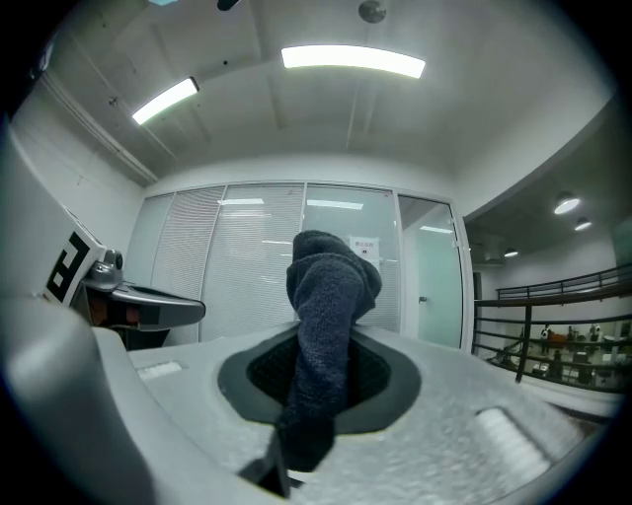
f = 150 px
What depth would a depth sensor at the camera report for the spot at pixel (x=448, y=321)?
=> about 5.2 ft
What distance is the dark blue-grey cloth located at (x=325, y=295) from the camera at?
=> about 0.3 ft
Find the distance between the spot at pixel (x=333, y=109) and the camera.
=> about 6.0 ft
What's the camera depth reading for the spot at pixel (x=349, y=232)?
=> about 5.3 ft
